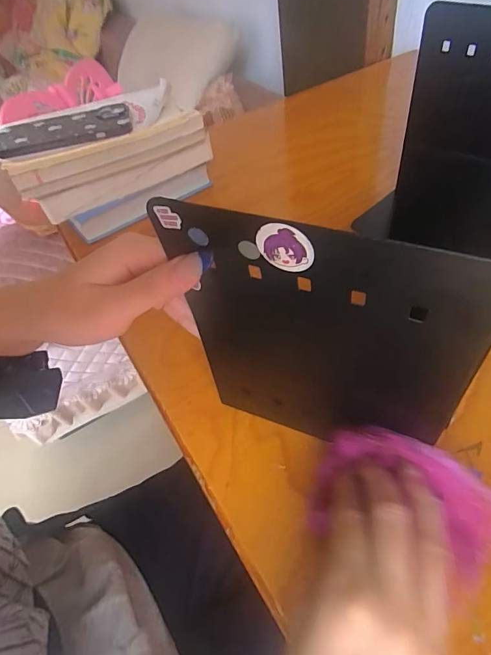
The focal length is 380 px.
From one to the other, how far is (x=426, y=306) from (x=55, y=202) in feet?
1.383

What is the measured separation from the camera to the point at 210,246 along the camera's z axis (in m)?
0.172

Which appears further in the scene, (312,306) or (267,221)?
(312,306)

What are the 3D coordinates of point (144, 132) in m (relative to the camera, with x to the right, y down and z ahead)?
(-0.111, -0.220, 0.428)

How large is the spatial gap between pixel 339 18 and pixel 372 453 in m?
1.198

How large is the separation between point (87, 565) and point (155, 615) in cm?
7.9

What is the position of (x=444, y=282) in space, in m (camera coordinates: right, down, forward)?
(0.070, -0.016, 0.126)

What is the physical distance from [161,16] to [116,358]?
1228 mm

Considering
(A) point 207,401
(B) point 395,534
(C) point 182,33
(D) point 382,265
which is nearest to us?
(D) point 382,265

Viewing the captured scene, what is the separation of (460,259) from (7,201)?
1.003 metres

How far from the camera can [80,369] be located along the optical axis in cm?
96.0

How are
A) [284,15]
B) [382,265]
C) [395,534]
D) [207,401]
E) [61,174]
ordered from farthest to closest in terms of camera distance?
[284,15]
[61,174]
[207,401]
[395,534]
[382,265]

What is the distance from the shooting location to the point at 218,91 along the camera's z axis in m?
0.909

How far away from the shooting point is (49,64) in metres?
1.685

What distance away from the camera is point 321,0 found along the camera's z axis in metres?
0.952

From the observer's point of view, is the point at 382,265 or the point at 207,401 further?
the point at 207,401

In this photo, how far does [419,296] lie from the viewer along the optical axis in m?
0.137

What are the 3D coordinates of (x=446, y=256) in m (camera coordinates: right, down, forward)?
(0.065, -0.023, 0.117)

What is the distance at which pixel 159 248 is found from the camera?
19.6 centimetres

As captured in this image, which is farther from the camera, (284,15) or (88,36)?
(88,36)

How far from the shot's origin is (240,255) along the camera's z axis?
0.166m

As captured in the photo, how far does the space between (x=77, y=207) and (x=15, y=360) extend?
0.752 feet

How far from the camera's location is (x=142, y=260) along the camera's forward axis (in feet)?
0.653
